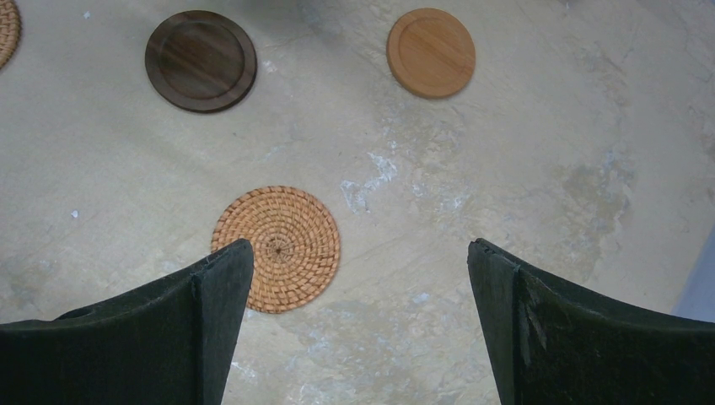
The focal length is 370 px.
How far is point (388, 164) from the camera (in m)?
0.342
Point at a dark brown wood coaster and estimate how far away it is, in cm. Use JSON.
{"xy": [200, 56], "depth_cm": 31.0}
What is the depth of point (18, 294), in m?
0.276
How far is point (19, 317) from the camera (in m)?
0.275
